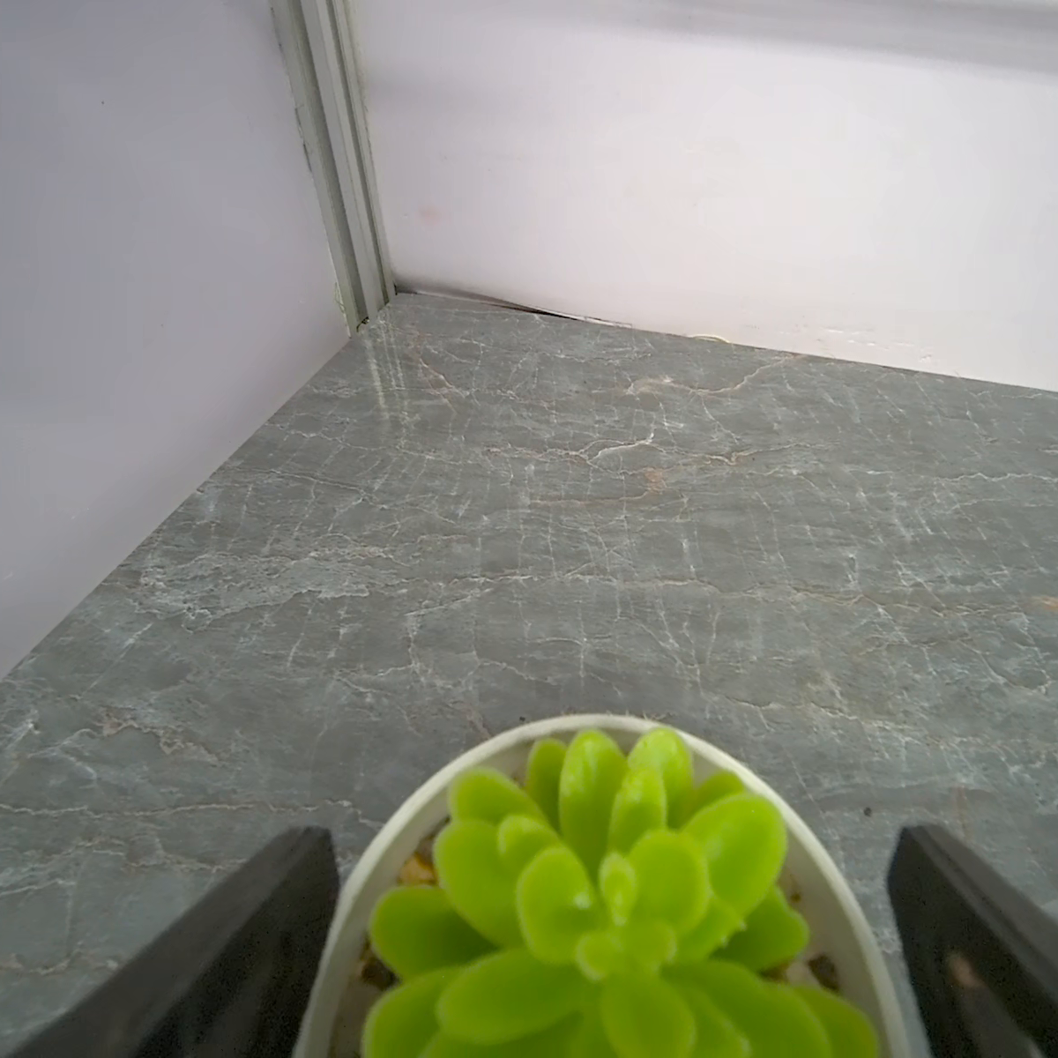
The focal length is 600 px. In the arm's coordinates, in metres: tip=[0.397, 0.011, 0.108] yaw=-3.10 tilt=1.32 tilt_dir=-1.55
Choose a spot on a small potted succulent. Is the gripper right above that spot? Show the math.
Small potted succulent: at (600, 905)
Where the gripper would land: (602, 857)
Gap right in the image ≈ -0.002 m
Gap up in the image ≈ -0.013 m
Image right, in the arm's axes = (cos(yaw), sin(yaw)) = (cos(-3.10), sin(-3.10)) = (-0.999, -0.042)
Image up, in the arm's axes = (-sin(yaw), cos(yaw)) = (0.042, -0.999)
Move = gap right × image right + gap up × image up = -0.002 × (-0.999, -0.042) + (-0.013) × (0.042, -0.999) = (0.001, 0.013) m
Target = tip + move = (0.397, 0.011) + (0.001, 0.013) = (0.398, 0.024) m
Length of the move = √(0.001² + 0.013²) = 0.013 m
Lined up (within 0.02 m)? 0.013 < 0.02, so yes
